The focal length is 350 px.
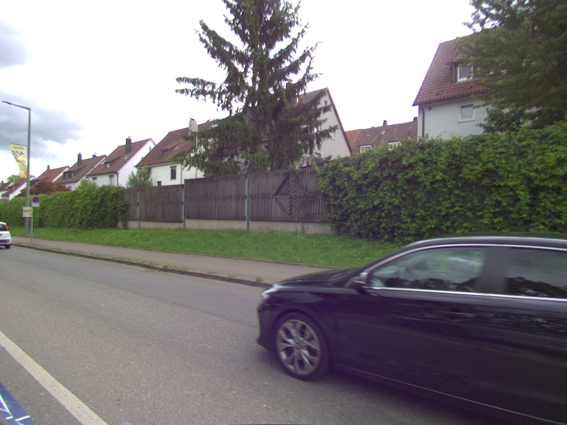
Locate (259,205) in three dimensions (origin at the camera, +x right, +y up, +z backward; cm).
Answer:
(-107, 30, -1541)

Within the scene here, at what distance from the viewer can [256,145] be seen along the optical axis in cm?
1783

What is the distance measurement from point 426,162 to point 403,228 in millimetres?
1943

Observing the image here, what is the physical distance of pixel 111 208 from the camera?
935 inches

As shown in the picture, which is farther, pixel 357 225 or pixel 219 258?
pixel 219 258

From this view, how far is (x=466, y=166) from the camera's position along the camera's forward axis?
9373 mm

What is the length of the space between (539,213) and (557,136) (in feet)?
5.82

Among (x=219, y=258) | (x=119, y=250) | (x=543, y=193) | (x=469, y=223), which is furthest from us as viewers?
(x=119, y=250)

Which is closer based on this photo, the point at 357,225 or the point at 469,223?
the point at 469,223

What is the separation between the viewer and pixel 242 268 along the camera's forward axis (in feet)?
35.2

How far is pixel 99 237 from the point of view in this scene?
75.2 feet

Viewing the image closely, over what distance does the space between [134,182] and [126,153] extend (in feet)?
44.9

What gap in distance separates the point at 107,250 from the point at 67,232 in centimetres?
1194

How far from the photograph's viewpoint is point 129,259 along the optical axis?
1379cm

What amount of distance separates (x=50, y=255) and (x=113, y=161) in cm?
3728

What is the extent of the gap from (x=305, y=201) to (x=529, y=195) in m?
7.12

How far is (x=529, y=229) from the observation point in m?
8.75

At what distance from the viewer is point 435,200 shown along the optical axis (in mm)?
10033

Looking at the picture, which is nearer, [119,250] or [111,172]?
[119,250]

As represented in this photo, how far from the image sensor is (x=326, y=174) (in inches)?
512

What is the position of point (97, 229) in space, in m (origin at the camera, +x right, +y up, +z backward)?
(-13.55, -1.19, -25.42)

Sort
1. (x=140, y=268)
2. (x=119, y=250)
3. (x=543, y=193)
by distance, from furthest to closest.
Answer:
(x=119, y=250), (x=140, y=268), (x=543, y=193)

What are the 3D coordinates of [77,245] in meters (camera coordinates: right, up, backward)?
(-12.82, -2.02, -21.70)
